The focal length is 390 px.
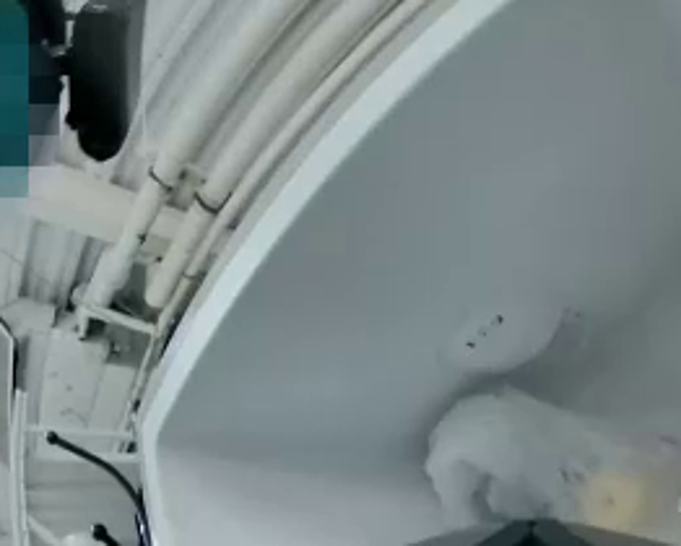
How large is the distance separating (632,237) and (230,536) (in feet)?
1.24

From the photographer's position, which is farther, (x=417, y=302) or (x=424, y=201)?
(x=417, y=302)

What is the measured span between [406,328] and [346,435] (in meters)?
0.14

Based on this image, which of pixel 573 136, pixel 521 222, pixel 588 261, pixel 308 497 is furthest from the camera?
pixel 308 497

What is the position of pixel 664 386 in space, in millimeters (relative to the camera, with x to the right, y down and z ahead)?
(348, 123, 320)

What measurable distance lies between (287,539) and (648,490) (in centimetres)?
31.7

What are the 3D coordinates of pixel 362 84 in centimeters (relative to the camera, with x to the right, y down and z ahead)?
(0.5, -8.7, 18.7)

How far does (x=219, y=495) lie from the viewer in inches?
11.19

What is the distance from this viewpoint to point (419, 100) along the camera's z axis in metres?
0.16

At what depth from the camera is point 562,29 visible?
143 mm

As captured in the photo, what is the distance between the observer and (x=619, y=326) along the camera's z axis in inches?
14.40

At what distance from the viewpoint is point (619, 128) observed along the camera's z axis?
0.18 metres

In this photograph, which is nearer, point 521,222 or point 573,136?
point 573,136

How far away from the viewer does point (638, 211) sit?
22.8cm

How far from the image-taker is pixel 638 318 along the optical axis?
0.36m

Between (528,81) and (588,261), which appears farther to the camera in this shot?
(588,261)

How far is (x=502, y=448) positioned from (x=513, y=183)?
21.8 cm

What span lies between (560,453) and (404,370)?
6.48 inches

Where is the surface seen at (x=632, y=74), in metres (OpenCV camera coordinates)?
(0.132, -0.109, 0.152)

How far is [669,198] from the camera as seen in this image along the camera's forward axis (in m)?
0.22

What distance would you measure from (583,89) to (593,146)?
0.127 feet

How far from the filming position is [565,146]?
7.25 inches

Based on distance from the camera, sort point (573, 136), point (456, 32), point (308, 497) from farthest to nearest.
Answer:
point (308, 497) > point (573, 136) > point (456, 32)
